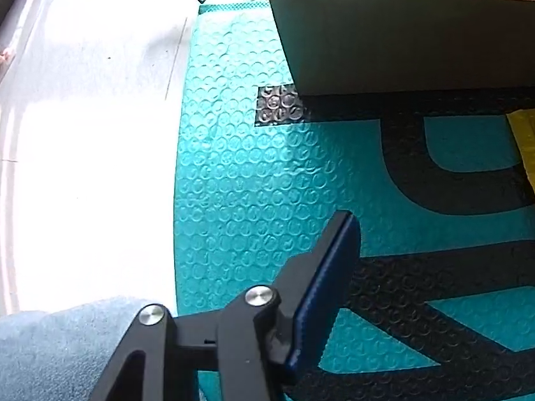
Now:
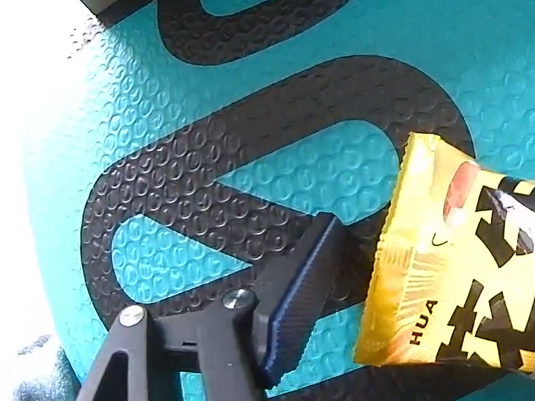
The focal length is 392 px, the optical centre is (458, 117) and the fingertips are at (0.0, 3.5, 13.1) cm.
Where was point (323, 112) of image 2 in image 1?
[516, 276]
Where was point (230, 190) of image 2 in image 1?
[437, 312]
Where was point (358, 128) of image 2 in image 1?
out of view
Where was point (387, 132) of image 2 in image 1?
out of view
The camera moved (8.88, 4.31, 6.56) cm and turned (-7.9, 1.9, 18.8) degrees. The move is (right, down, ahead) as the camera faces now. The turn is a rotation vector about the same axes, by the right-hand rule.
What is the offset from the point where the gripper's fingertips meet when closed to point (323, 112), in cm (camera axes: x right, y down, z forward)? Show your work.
Match in image 1: (516, 276)
Lens distortion: too large to triangulate
Depth by eye ≈ 12.8 cm
Right of the camera ≈ -4.6 cm
Down from the camera ≈ -0.2 cm
Offset = (right, down, depth) - fingertips = (-4.6, -0.2, 12.8) - (0.0, 3.5, 13.1) = (-4.6, -3.7, -0.3) cm
Between the fingers? no
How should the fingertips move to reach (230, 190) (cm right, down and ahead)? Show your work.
Match in image 1: (437, 312)
Lens distortion: too large to triangulate
Depth by eye ≈ 11.6 cm
Right of the camera ≈ -7.8 cm
Down from the camera ≈ 2.5 cm
Offset = (right, down, depth) - fingertips = (-7.8, 2.5, 11.6) - (0.0, 3.5, 13.1) = (-7.8, -1.0, -1.5) cm
Between the fingers? no
